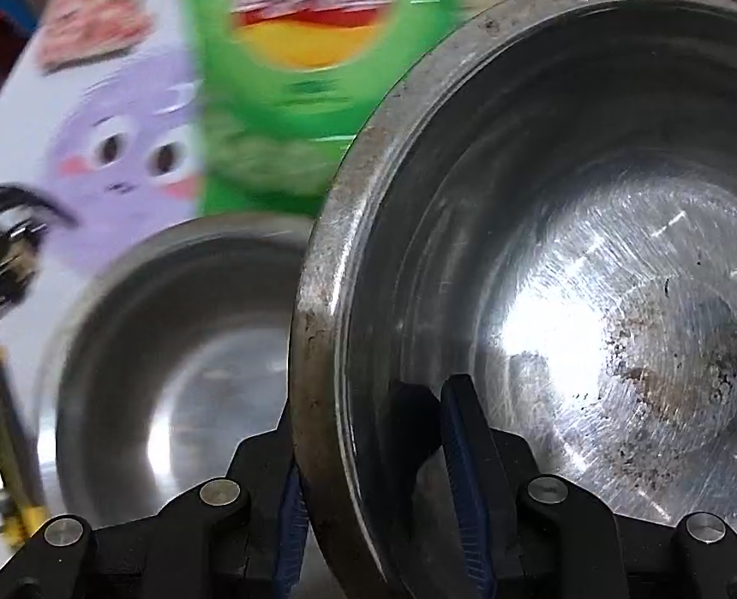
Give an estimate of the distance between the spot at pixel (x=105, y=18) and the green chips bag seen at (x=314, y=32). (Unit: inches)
8.2 inches.
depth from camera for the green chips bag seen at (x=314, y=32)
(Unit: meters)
0.178 meters.
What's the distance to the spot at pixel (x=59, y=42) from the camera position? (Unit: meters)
0.294 meters.
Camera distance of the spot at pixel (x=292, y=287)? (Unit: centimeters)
21.0 centimeters.
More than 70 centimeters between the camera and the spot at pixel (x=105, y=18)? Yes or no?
No.
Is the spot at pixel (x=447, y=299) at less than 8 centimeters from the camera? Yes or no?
No.
